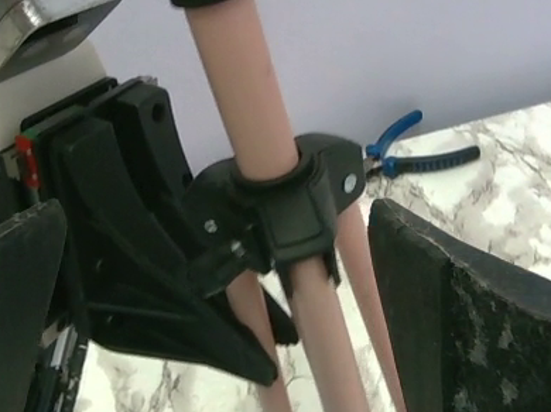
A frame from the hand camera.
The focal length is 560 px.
### What's the fingertip-to-target distance if the target is the stand at 310,206, in centimeters? Roughly is fine.
3cm

### How far off are the gripper fingertips from the pole at 239,78, in centimeters? Roughly is fine.
4cm

